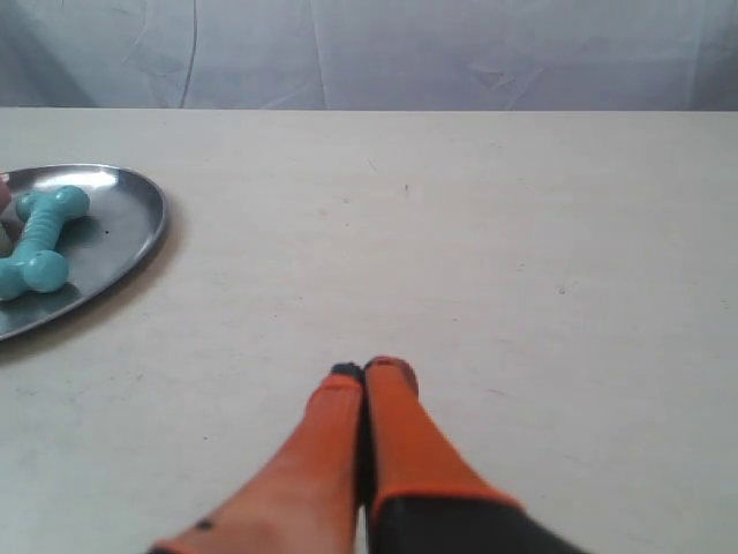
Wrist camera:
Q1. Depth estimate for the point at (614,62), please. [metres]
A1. about 0.723 m

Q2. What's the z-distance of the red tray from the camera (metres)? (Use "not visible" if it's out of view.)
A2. not visible

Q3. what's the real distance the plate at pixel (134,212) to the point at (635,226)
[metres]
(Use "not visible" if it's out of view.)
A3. about 0.430 m

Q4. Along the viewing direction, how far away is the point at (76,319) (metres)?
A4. about 0.413 m

